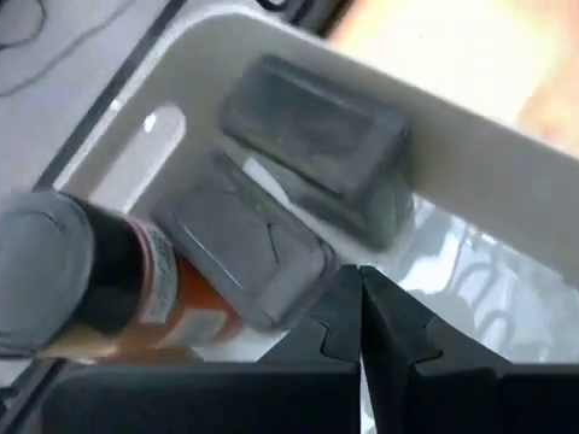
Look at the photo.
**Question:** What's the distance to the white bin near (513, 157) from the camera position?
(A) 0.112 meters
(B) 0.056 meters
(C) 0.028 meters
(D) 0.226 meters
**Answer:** A

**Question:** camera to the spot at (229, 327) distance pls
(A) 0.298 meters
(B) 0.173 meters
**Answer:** B

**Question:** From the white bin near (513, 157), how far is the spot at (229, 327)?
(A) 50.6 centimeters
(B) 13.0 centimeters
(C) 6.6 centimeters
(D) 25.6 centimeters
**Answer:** B

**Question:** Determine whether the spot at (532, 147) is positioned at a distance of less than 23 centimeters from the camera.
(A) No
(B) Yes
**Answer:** B

